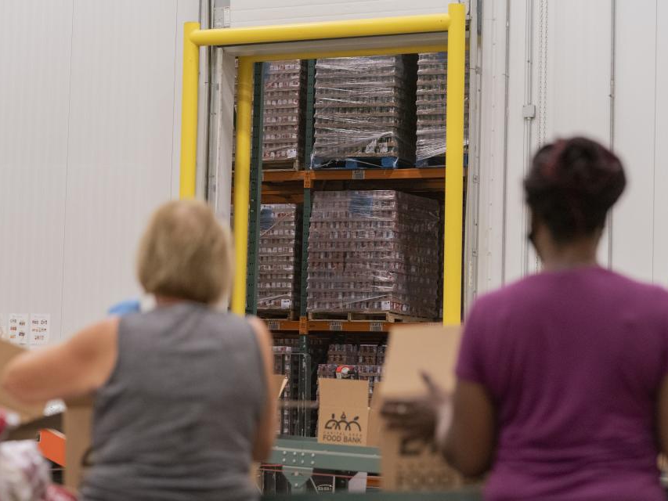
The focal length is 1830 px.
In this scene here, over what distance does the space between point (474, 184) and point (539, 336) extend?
6.54m

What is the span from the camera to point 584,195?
3420 millimetres

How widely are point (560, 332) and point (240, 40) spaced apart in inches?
282

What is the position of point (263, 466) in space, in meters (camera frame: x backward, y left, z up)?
(-12.04, 0.46, -1.42)

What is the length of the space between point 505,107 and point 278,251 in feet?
15.6

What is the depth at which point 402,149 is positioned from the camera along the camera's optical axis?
13.6 metres

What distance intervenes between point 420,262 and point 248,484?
397 inches

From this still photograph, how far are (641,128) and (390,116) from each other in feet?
14.1

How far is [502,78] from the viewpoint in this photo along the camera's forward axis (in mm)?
9764

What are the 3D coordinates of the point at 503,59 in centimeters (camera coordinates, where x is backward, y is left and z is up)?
(-979, -90, 102)

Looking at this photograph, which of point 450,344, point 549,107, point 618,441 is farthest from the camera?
point 549,107

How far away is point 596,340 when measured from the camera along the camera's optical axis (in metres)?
3.26

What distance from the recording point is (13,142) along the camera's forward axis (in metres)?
11.3

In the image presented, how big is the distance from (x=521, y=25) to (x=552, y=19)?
0.59ft

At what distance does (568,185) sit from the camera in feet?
11.2

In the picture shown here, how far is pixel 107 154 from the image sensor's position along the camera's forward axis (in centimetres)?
1089

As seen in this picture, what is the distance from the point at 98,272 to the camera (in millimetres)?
10787

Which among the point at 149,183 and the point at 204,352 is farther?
the point at 149,183

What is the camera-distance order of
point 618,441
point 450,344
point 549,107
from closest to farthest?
point 618,441, point 450,344, point 549,107

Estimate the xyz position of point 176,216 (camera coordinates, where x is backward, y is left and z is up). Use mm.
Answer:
(-3569, 307, 66)

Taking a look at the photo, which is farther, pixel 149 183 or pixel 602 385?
pixel 149 183

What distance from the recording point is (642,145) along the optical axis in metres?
9.29

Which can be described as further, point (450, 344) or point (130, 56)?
point (130, 56)
